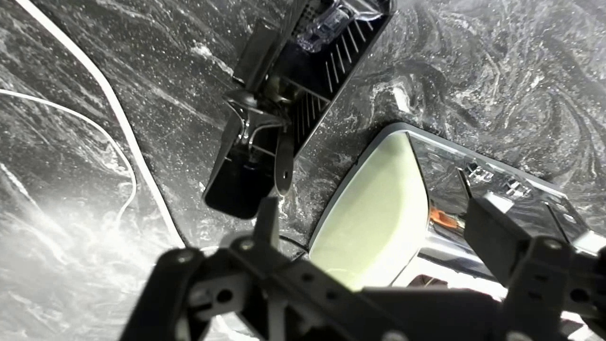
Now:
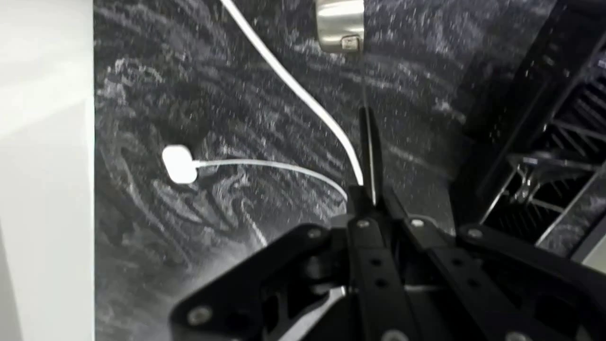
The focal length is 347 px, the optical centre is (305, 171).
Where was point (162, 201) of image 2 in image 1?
out of view
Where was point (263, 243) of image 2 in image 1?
[20, 189]
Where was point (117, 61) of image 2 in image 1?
out of view
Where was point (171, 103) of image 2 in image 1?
out of view
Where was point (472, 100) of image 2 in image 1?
[230, 46]
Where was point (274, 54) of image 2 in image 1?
out of view
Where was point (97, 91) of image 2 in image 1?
out of view
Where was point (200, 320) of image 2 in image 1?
on the gripper
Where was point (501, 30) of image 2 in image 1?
out of view
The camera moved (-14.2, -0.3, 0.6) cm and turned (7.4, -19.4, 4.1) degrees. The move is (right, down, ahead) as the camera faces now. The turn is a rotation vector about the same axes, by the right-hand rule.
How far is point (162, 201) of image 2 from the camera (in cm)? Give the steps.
Match in image 1: out of view, so can't triangulate
Depth ≈ 58.9 cm
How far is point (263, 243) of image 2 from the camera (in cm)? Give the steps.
Match in image 1: (20, 189)
Lens distortion: small
Corrected for the turn = (20, 189) rotated by (-7.4, 19.4, -4.1) degrees = (179, 241)
Disparity in x = 179 - 263 = -84 px
Pixels from centre = 179 - 305 = -126 px
Depth = (focal length × move right - pixels from centre × move ahead) / disparity = (347 × (-14.2) - (-126) × 0.6) / (-84) = (-4927.4 - (-75.6)) / (-84) = -4851.8 / (-84) = 57.8 cm
